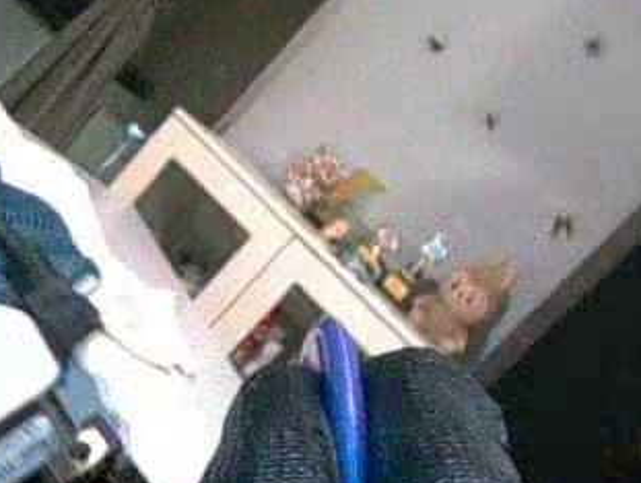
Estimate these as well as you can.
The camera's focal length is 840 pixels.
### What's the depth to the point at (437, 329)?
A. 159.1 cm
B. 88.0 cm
A

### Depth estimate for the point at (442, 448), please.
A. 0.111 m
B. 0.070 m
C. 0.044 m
B

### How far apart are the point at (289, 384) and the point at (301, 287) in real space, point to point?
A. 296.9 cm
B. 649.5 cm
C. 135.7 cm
C

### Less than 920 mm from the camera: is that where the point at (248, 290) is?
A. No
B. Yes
A

